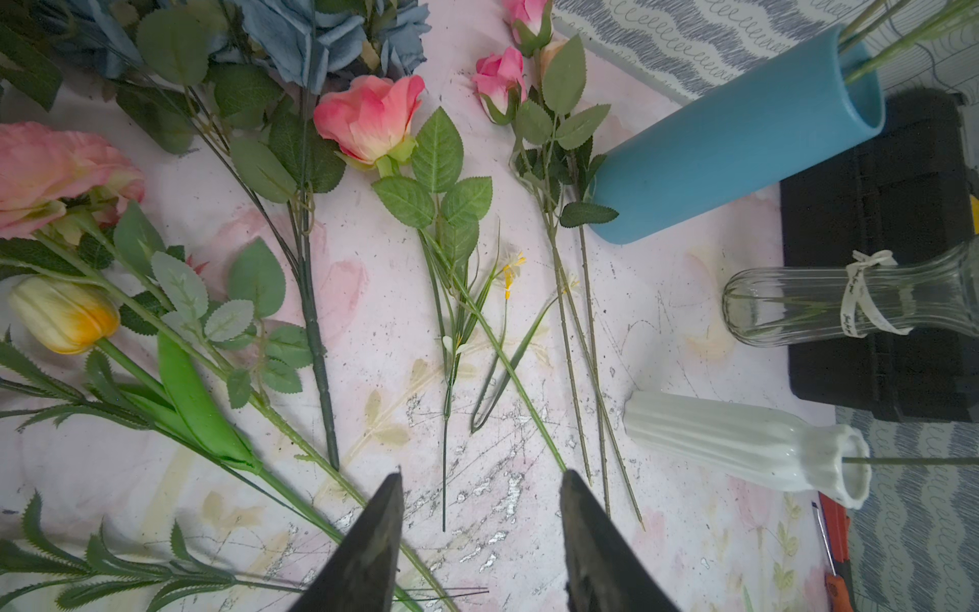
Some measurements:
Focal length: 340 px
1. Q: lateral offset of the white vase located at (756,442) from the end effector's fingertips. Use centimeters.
About 21.4 cm right.
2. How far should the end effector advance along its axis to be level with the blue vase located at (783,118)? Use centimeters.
19.0 cm along the approach axis.
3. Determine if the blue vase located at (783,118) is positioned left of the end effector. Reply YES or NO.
NO
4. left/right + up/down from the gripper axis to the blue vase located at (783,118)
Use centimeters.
Shift 19.9 cm right and 8.5 cm up.
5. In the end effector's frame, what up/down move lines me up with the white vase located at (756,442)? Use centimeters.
It's 12.7 cm down.
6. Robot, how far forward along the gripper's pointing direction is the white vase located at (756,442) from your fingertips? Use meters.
0.128 m ahead.
